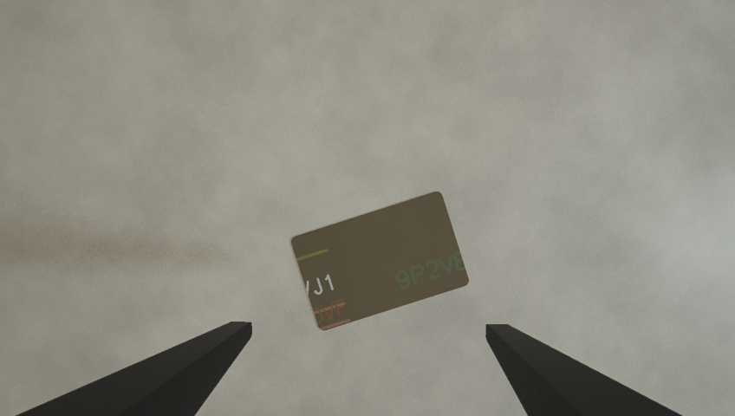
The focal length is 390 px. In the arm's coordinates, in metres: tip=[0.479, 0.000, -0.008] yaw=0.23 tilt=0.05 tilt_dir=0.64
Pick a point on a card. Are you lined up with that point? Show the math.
Card: pixel (380, 261)
Going straight down, the gripper lands at: (367, 281)
Gap right in the image ~ 0.007 m
Gap up in the image ~ 0.011 m
Image right, in the arm's axes = (cos(yaw), sin(yaw)) = (cos(0.23), sin(0.23)) = (0.974, 0.228)
Image up, in the arm's axes = (-sin(yaw), cos(yaw)) = (-0.228, 0.974)
Move = gap right * image right + gap up * image up = 0.007 * (0.974, 0.228) + 0.011 * (-0.228, 0.974) = (0.004, 0.012) m
Goal = tip + move = (0.479, 0.000) + (0.004, 0.012) = (0.483, 0.012) m
Length of the move = sqrt(0.004**2 + 0.012**2) = 0.013 m
Lined up (within 0.02 m)? 0.013 < 0.02, so yes
